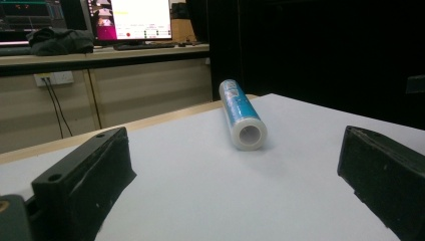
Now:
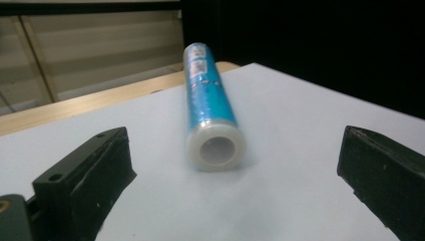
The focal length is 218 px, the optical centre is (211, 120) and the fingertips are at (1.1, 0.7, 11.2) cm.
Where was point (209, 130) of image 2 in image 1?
[244, 121]
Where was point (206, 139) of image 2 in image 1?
[243, 127]
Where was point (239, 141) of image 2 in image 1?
[262, 128]
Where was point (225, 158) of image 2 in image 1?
[254, 140]
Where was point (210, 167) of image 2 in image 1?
[245, 147]
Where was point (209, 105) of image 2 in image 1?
[243, 111]
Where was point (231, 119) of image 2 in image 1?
[257, 117]
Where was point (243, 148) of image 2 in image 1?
[265, 133]
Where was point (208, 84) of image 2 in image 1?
[241, 101]
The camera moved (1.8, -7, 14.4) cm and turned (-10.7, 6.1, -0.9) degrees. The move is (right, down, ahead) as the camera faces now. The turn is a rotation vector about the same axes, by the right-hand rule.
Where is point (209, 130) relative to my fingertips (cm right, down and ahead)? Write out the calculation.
Same point in image 1: (244, 121)
Lens distortion: small
Corrected for the turn = (244, 121) rotated by (10.7, -6.1, 0.9) degrees = (221, 80)
Parallax in y = 80 - 130 = -50 px
Pixels from centre = 80 - 120 = -40 px
Depth = (focal length * move down - pixels from centre * move ahead) / parallax = (218 * (-7) - (-40) * 14.4) / (-50) = (-1526 - (-576)) / (-50) = -950 / (-50) = 19.0 cm
Right of the camera = (x - centre x) * depth / focal length = (209 - 211) * 19.0 / 218 = -0.2 cm
Down from the camera = (y - centre y) * depth / focal length = (130 - 120) * 19.0 / 218 = 0.9 cm
From the fingertips = (right, down, depth) - fingertips = (-0.2, 0.9, 19.0) - (1.1, 0.7, 11.2) = (-1.3, 0.2, 7.8) cm
Between the fingers? no
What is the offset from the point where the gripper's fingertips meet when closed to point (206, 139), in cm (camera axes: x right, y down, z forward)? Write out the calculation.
Same point in image 1: (243, 127)
Lens distortion: small
Corrected for the turn = (243, 127) rotated by (10.7, -6.1, 0.9) degrees = (220, 86)
Parallax in y = 86 - 139 = -53 px
Pixels from centre = 86 - 120 = -34 px
Depth = (focal length * move down - pixels from centre * move ahead) / parallax = (218 * (-7) - (-34) * 14.4) / (-53) = (-1526 - (-489.6)) / (-53) = -1036.4 / (-53) = 19.6 cm
Right of the camera = (x - centre x) * depth / focal length = (206 - 211) * 19.6 / 218 = -0.4 cm
Down from the camera = (y - centre y) * depth / focal length = (139 - 120) * 19.6 / 218 = 1.7 cm
From the fingertips = (right, down, depth) - fingertips = (-0.4, 1.7, 19.6) - (1.1, 0.7, 11.2) = (-1.5, 1.0, 8.4) cm
Between the fingers? no
